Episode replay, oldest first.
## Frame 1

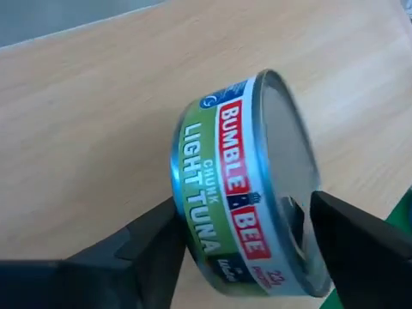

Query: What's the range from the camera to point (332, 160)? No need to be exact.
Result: Roughly 188 mm
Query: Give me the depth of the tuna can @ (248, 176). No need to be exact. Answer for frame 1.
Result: Roughly 78 mm
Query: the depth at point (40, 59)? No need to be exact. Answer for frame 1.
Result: Roughly 126 mm
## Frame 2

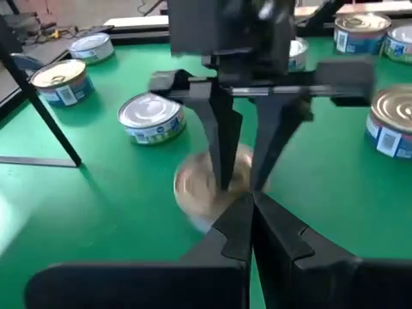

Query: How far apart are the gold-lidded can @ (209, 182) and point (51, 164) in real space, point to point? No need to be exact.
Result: Roughly 248 mm
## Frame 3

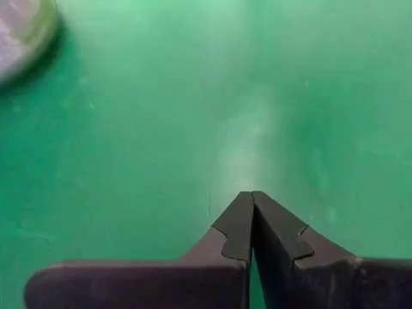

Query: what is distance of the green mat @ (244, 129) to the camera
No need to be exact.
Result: Roughly 130 mm
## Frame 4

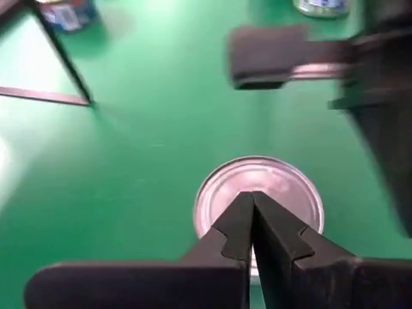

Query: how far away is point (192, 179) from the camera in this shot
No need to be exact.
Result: Roughly 240 mm
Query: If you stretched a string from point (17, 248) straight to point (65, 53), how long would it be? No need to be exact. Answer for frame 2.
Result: Roughly 461 mm
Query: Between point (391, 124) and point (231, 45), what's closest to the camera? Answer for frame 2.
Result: Point (231, 45)
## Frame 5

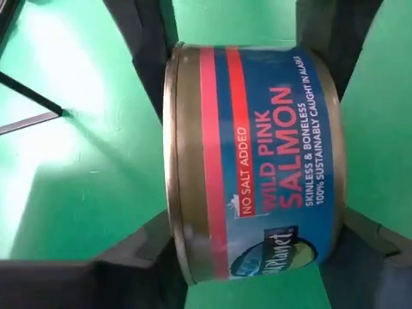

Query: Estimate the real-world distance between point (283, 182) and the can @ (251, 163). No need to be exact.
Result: Roughly 9 mm
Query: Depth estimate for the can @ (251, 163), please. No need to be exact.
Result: Roughly 65 mm
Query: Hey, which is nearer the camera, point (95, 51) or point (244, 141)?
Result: Point (244, 141)
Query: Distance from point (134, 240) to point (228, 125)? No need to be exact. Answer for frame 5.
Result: Roughly 36 mm
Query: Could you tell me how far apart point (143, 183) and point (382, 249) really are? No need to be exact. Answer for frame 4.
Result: Roughly 193 mm
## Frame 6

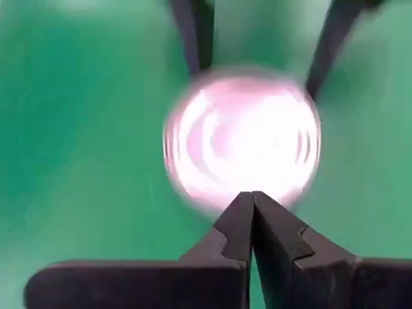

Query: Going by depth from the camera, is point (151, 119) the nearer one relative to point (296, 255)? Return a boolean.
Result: False
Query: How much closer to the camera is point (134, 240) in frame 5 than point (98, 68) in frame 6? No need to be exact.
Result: 160 mm
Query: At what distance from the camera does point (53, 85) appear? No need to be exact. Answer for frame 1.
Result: Roughly 126 mm
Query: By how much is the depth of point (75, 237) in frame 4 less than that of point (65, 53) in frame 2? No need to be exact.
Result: 395 mm
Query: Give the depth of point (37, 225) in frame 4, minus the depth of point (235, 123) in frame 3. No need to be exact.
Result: 98 mm
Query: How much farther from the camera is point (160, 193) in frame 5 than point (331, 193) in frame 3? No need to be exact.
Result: 95 mm
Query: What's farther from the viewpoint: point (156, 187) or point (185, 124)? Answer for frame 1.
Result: Point (156, 187)
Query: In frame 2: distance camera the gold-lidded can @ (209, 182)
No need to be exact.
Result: Roughly 233 mm
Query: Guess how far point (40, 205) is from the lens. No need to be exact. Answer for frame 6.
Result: Roughly 198 mm
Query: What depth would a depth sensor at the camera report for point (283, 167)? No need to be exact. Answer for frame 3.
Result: Roughly 122 mm
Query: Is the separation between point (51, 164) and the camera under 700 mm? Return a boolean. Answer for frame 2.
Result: True
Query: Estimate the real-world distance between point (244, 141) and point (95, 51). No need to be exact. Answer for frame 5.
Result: Roughly 329 mm
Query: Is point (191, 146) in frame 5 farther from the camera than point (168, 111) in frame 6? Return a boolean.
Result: False
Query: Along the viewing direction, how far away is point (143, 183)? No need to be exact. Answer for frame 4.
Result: Roughly 243 mm
